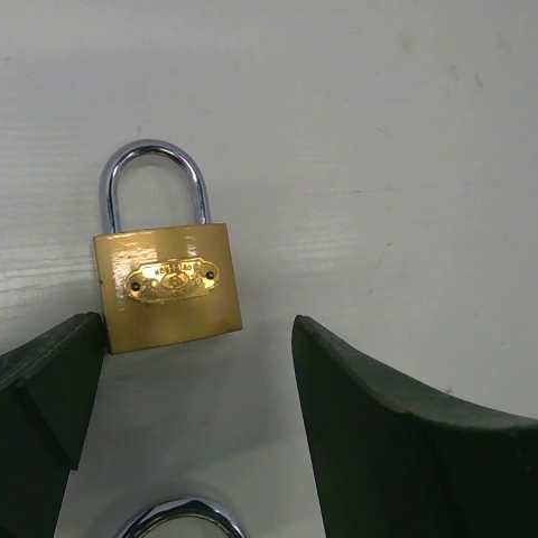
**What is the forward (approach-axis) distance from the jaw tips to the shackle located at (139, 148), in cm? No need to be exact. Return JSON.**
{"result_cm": 6}

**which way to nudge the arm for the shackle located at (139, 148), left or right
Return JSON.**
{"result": "left"}

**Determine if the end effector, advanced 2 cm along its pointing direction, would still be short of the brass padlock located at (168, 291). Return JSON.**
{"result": false}

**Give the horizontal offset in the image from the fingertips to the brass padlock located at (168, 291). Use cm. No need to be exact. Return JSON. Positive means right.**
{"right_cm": -1}

